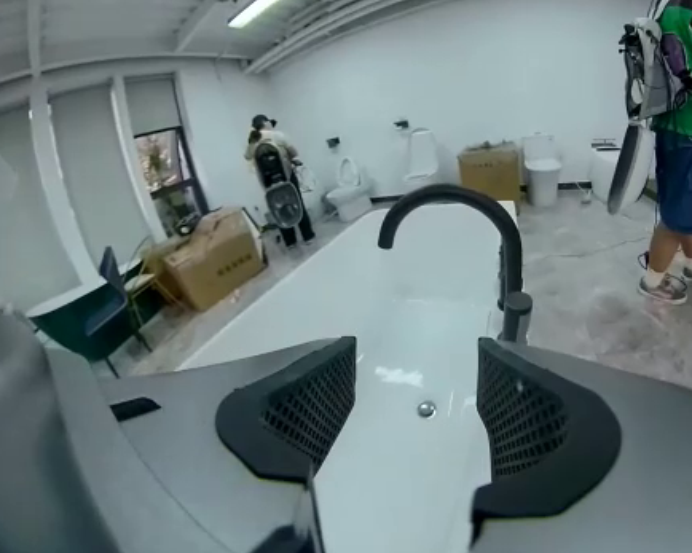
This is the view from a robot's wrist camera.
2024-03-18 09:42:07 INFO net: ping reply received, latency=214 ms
what depth is point (x=342, y=169) at
10.4 feet
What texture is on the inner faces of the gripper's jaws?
A grid of small holes
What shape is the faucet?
The faucet is curved over like an upside-down U or hook.
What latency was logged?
The logged latency was 214 ms.
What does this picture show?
A gripper is held over a white bathtub with a black faucet, in a room with toilets, cardboard boxes and two people wearing backpack-like gear.
What's the camera depth reading for the point at (x=514, y=317)?
0.7 feet
